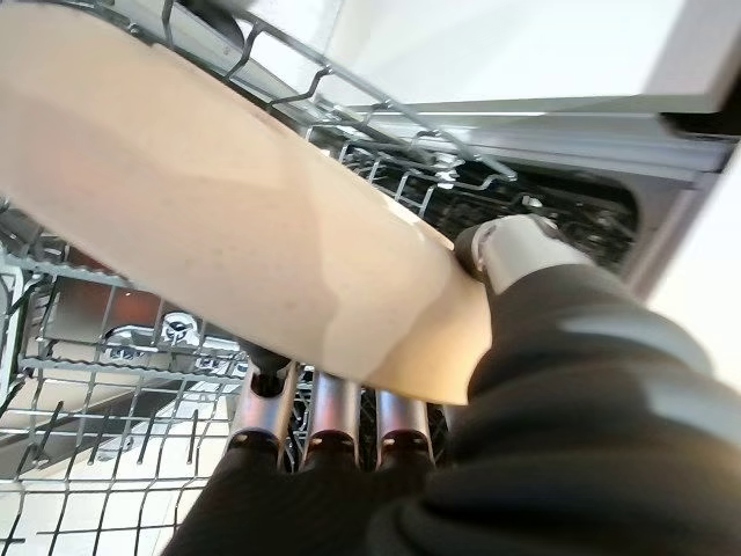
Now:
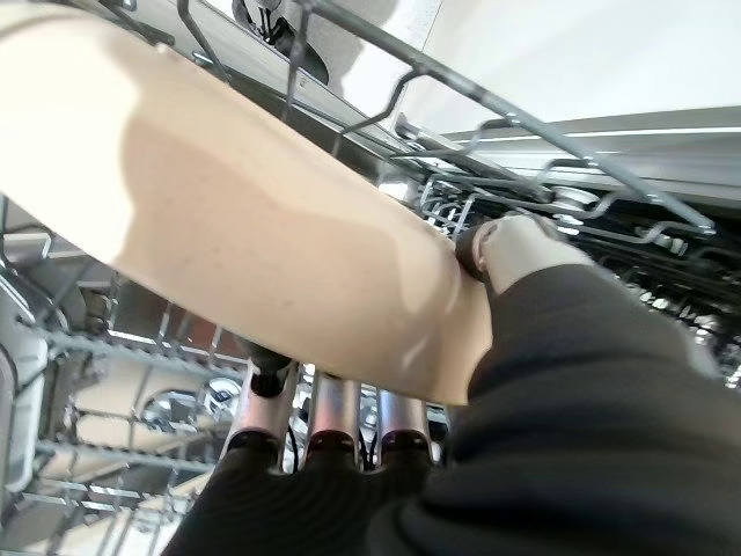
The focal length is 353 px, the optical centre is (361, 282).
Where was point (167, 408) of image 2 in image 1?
[128, 337]
